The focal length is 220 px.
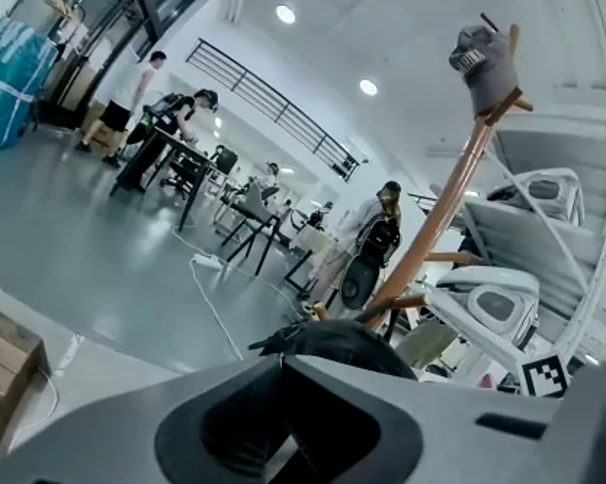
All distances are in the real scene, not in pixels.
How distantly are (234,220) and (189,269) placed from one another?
183.7 cm

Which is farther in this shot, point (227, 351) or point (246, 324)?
point (246, 324)

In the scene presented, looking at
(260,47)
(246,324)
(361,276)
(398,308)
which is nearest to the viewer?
(398,308)

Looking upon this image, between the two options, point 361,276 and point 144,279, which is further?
point 361,276

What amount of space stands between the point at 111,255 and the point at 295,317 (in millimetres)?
1424

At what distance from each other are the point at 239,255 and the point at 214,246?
13.12 inches

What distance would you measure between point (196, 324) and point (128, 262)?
0.552 metres

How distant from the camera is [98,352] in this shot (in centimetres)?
45.4

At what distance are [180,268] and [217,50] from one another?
18.325ft

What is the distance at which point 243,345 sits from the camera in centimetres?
102.0

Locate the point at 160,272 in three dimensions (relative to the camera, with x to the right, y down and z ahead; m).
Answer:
(-0.836, 0.178, 1.121)

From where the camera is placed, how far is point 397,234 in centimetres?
185.6

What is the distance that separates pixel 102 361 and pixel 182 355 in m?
0.311

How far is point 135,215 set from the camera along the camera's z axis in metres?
1.555

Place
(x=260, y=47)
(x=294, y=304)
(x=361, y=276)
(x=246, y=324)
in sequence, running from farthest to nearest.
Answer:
(x=260, y=47)
(x=294, y=304)
(x=361, y=276)
(x=246, y=324)

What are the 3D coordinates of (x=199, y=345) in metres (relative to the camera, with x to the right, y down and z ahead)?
(-0.440, 0.450, 0.825)

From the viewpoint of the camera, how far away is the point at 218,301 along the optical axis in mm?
1243

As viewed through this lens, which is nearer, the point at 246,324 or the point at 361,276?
the point at 246,324

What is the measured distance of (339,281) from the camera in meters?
1.928

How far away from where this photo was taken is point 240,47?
4172 millimetres

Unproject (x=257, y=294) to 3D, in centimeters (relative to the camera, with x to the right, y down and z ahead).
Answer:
(-36.5, 43.1, 173.2)

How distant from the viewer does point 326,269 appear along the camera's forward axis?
1994 millimetres

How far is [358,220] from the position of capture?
1942 mm
